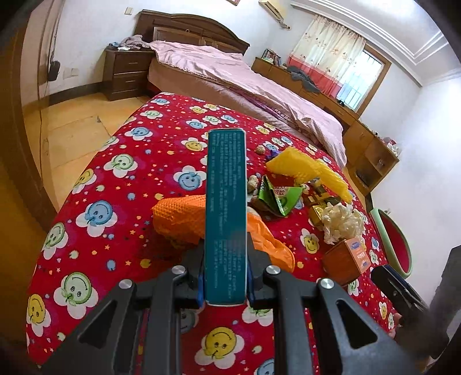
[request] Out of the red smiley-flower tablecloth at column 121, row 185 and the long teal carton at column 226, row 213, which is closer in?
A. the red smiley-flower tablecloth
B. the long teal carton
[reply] B
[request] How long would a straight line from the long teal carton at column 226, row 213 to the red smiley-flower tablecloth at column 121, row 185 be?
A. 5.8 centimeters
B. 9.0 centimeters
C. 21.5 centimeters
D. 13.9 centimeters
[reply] D
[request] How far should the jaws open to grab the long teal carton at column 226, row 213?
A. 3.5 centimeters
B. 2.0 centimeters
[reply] B
